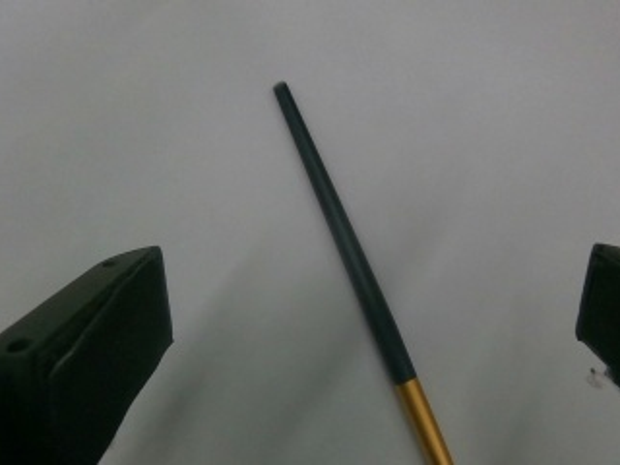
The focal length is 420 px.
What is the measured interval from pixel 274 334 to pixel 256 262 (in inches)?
0.92

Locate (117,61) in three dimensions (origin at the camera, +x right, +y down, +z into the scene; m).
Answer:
(-0.067, -0.060, 0.149)

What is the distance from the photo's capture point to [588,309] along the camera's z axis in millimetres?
75

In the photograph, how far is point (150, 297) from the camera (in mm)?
81

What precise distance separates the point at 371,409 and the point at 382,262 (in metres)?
0.05

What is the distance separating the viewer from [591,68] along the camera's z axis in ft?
0.55

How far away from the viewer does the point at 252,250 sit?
0.14 m

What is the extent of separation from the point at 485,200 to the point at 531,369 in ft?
0.20

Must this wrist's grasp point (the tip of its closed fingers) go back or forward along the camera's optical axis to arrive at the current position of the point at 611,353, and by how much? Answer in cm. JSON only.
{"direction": "back", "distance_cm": 4.2}

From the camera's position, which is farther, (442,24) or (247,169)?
(442,24)

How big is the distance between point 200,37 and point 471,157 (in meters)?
0.11

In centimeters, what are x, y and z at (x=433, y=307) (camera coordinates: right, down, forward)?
(4.1, 2.5, 13.8)

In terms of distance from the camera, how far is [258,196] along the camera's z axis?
142mm

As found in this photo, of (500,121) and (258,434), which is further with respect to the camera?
(500,121)

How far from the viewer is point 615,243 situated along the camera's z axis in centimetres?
15.0

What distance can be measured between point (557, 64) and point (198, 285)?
16.4 cm

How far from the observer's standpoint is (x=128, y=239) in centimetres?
13.5

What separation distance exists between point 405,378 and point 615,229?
99 mm

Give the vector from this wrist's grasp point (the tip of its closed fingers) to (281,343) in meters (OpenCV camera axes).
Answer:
(-0.025, 0.028, 0.019)

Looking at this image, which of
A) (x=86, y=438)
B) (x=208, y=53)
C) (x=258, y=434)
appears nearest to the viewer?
(x=86, y=438)

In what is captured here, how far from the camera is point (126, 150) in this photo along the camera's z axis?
141 millimetres

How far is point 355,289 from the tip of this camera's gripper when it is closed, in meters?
0.03

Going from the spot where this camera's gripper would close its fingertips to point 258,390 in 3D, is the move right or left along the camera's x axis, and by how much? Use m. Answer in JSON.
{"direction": "left", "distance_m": 0.031}

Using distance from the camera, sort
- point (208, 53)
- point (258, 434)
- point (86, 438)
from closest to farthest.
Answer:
point (86, 438) < point (258, 434) < point (208, 53)

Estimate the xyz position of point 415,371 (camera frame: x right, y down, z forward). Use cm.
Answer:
(3.4, 4.4, 13.2)

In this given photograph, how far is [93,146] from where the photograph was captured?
0.462 feet
